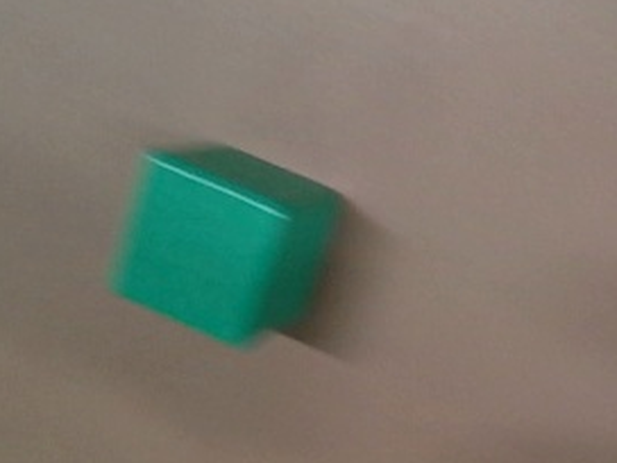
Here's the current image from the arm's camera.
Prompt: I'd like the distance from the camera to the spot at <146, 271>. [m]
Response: 0.280 m

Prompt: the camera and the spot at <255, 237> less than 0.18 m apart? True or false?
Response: false

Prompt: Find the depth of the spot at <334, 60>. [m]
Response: 0.302 m

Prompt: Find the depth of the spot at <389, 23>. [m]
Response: 0.294 m

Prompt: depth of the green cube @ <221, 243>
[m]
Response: 0.270 m

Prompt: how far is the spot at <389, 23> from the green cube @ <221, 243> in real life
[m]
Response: 0.093 m

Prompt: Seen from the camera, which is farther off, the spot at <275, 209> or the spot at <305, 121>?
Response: the spot at <305, 121>

